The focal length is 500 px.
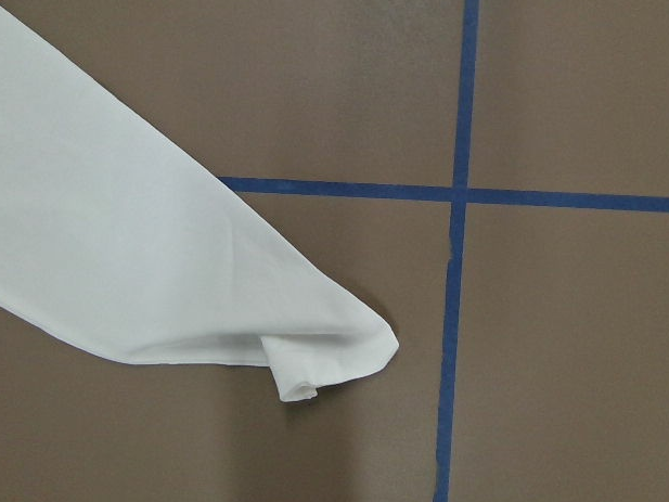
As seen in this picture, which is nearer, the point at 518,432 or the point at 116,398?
the point at 518,432

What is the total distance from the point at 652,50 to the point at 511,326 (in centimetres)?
20.6

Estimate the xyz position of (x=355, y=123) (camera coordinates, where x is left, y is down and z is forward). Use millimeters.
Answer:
(-14, -89, 348)

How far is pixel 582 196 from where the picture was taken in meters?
0.333

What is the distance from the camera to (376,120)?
347mm

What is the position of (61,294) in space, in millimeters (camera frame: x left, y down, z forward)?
(200, 32, 367)

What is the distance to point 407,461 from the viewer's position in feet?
1.128

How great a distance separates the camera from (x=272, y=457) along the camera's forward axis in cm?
35.3

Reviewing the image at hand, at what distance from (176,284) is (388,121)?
188 millimetres

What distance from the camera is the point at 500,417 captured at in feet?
1.109

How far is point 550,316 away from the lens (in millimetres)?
335

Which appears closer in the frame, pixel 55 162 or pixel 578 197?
pixel 578 197

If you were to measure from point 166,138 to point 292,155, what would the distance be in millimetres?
92

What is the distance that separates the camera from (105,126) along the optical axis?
1.197ft

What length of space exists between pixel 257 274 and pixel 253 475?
14.2 cm

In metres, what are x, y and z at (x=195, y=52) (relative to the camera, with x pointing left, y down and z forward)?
(0.100, -0.142, 0.360)

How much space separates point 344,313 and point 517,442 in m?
0.145

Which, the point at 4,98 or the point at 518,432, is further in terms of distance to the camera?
the point at 4,98

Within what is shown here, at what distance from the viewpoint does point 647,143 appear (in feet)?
1.082

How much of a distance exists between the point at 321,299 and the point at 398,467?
127 millimetres

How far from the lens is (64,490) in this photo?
1.201 feet
